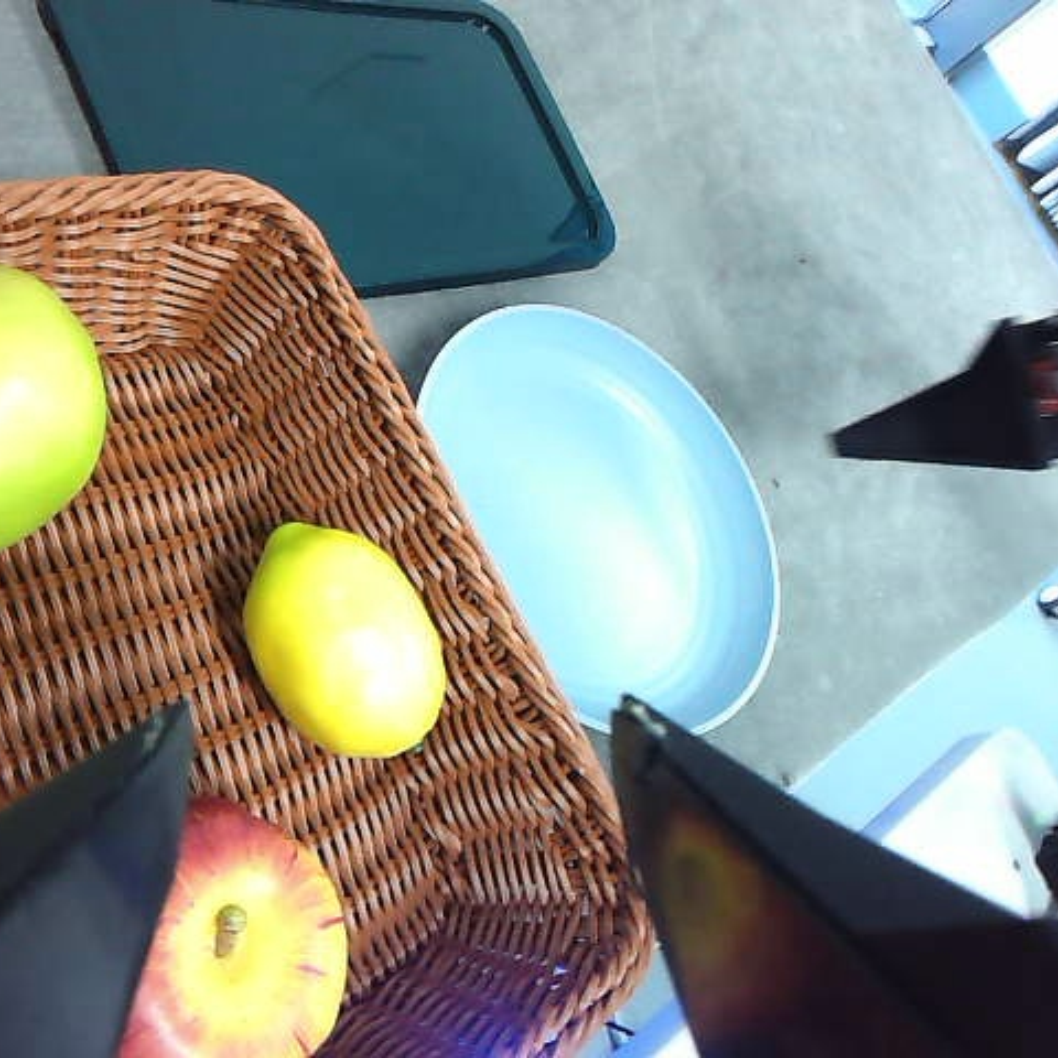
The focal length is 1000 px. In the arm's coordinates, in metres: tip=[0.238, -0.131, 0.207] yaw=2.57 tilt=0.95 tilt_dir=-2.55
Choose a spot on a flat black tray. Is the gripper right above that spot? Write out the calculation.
Flat black tray: pixel (320, 133)
Where the gripper would land: (72, 916)
Gap right in the picture ≈ 0.061 m
Gap up in the picture ≈ 0.342 m
Picture right, in the arm's axes = (cos(yaw), sin(yaw)) = (cos(2.57), sin(2.57)) = (-0.841, 0.541)
Picture up, in the arm's axes = (-sin(yaw), cos(yaw)) = (-0.541, -0.841)
Move = gap right * picture right + gap up * picture up = 0.061 * (-0.841, 0.541) + 0.342 * (-0.541, -0.841) = (-0.236, -0.255) m
Goal = tip + move = (0.238, -0.131) + (-0.236, -0.255) = (0.002, -0.386) m
Length of the move = sqrt((-0.236)^2 + (-0.255)^2) = 0.347 m
Lined up (within 0.02 m)? 0.347 >= 0.02, so no
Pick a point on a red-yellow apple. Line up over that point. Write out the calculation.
Red-yellow apple: pixel (236, 957)
Where the gripper would land: (72, 916)
Gap right in the picture ≈ 0.023 m
Gap up in the picture ≈ -0.016 m
Picture right, in the arm's axes = (cos(yaw), sin(yaw)) = (cos(2.57), sin(2.57)) = (-0.841, 0.541)
Picture up, in the arm's axes = (-sin(yaw), cos(yaw)) = (-0.541, -0.841)
Move = gap right * picture right + gap up * picture up = 0.023 * (-0.841, 0.541) + (-0.016) * (-0.541, -0.841) = (-0.011, 0.026) m
Goal = tip + move = (0.238, -0.131) + (-0.011, 0.026) = (0.227, -0.105) m
Length of the move = sqrt((-0.011)^2 + 0.026^2) = 0.028 m
Lined up already (within 0.02 m)? 0.028 >= 0.02, so no
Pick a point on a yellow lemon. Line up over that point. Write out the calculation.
Yellow lemon: pixel (344, 638)
Where the gripper would land: (72, 916)
Gap right in the picture ≈ 0.054 m
Gap up in the picture ≈ 0.073 m
Picture right, in the arm's axes = (cos(yaw), sin(yaw)) = (cos(2.57), sin(2.57)) = (-0.841, 0.541)
Picture up, in the arm's axes = (-sin(yaw), cos(yaw)) = (-0.541, -0.841)
Move = gap right * picture right + gap up * picture up = 0.054 * (-0.841, 0.541) + 0.073 * (-0.541, -0.841) = (-0.085, -0.032) m
Goal = tip + move = (0.238, -0.131) + (-0.085, -0.032) = (0.153, -0.163) m
Length of the move = sqrt((-0.085)^2 + (-0.032)^2) = 0.091 m
Lined up already (within 0.02 m)? 0.091 >= 0.02, so no
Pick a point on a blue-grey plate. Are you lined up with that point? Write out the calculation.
Blue-grey plate: pixel (609, 508)
Where the gripper would land: (72, 916)
Gap right in the picture ≈ 0.218 m
Gap up in the picture ≈ 0.190 m
Picture right, in the arm's axes = (cos(yaw), sin(yaw)) = (cos(2.57), sin(2.57)) = (-0.841, 0.541)
Picture up, in the arm's axes = (-sin(yaw), cos(yaw)) = (-0.541, -0.841)
Move = gap right * picture right + gap up * picture up = 0.218 * (-0.841, 0.541) + 0.190 * (-0.541, -0.841) = (-0.286, -0.042) m
Goal = tip + move = (0.238, -0.131) + (-0.286, -0.042) = (-0.048, -0.173) m
Length of the move = sqrt((-0.286)^2 + (-0.042)^2) = 0.289 m
Lined up (within 0.02 m)? 0.289 >= 0.02, so no
